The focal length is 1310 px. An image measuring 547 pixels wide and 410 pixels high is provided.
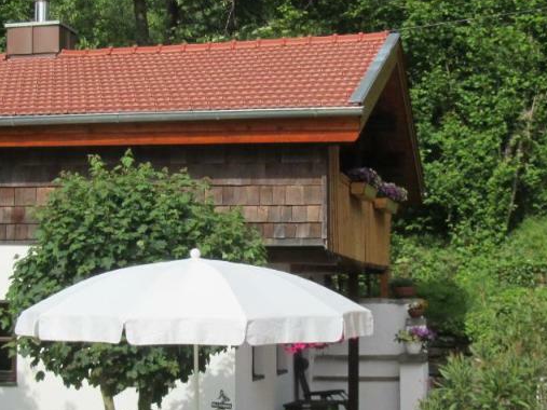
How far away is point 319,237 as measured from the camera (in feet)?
46.7

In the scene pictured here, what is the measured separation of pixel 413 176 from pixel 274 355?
5.18m

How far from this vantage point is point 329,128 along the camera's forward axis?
46.2 ft

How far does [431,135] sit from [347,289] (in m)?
7.77

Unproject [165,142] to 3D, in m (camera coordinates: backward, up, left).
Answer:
(-14.55, 0.69, 1.20)

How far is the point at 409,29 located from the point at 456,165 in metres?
3.23

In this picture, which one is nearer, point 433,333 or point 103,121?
point 103,121

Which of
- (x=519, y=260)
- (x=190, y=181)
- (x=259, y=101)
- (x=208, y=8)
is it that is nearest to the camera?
(x=190, y=181)

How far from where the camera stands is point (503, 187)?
2611 cm

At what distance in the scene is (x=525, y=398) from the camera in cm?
1056

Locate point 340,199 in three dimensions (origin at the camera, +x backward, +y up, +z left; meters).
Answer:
(-15.35, 0.07, -0.78)

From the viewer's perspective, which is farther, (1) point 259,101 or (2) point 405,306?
(2) point 405,306

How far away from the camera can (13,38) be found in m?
19.0

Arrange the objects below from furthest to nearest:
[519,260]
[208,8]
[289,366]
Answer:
[208,8], [519,260], [289,366]

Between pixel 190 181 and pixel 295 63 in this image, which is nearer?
pixel 190 181

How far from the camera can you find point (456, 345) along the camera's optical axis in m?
22.0

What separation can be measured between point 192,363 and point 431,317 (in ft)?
39.1

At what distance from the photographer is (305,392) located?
18.7 metres

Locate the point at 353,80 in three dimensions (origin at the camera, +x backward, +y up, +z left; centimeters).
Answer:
(-1492, 141, -90)

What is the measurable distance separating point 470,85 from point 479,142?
1.39 metres

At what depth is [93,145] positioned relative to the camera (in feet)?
48.5

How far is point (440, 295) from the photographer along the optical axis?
2336 cm

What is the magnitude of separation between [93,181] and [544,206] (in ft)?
54.2
